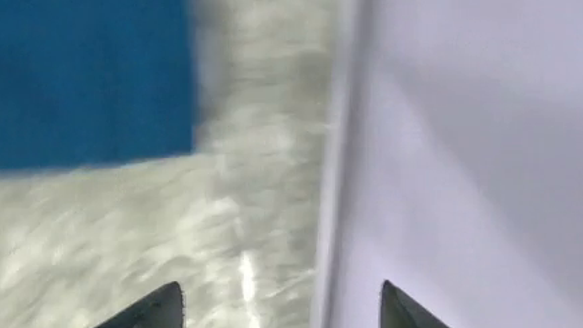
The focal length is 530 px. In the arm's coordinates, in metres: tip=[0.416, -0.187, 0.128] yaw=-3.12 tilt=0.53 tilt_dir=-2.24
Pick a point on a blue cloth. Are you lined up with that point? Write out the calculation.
Blue cloth: at (26, 35)
Spot straight below the gripper: (202, 164)
Offset right in the image ≈ -0.059 m
Offset up in the image ≈ 0.063 m
Image right, in the arm's axes = (cos(yaw), sin(yaw)) = (cos(-3.12), sin(-3.12)) = (-1.000, -0.022)
Image up, in the arm's axes = (-sin(yaw), cos(yaw)) = (0.022, -1.000)
Move = offset right * image right + offset up * image up = -0.059 * (-1.000, -0.022) + 0.063 * (0.022, -1.000) = (0.060, -0.062) m
Target = tip + move = (0.416, -0.187) + (0.060, -0.062) = (0.476, -0.249) m
Length of the move = sqrt(0.060^2 + (-0.062)^2) = 0.086 m
Lined up (within 0.02 m)? 0.086 >= 0.02, so no
